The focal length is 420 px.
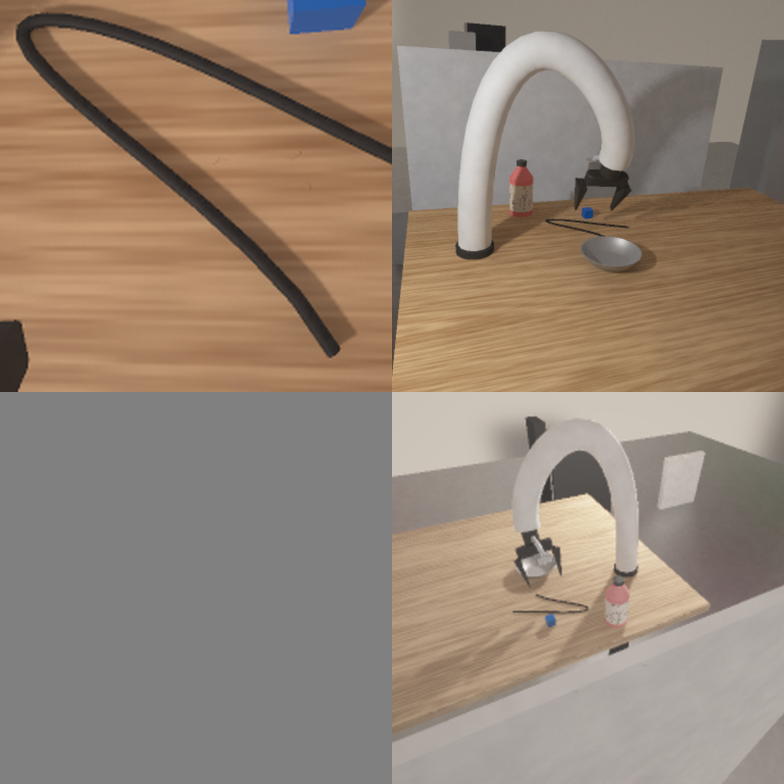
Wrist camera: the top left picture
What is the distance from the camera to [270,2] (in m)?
0.17

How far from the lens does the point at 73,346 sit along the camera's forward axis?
19.3cm

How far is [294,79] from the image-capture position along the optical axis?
17.0 centimetres

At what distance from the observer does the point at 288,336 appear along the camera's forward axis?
177 millimetres

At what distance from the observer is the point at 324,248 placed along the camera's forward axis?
173mm

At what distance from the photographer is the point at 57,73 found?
7.21 inches

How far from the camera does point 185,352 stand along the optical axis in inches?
7.27

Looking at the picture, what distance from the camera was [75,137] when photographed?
18.8 cm

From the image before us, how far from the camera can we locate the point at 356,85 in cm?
16.6
